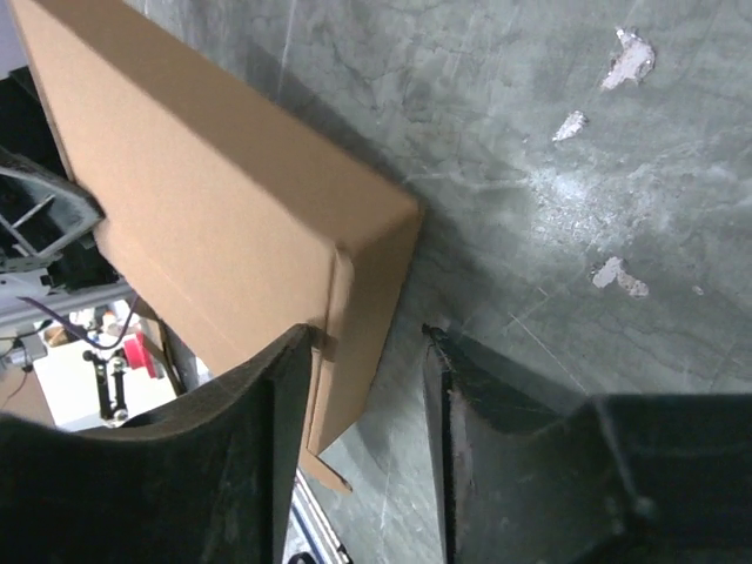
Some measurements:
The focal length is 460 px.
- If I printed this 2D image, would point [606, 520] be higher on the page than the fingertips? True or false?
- False.
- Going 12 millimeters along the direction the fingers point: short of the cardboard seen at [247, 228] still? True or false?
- True.
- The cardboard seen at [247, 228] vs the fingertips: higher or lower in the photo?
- Higher.
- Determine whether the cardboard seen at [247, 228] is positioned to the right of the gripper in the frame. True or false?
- False.
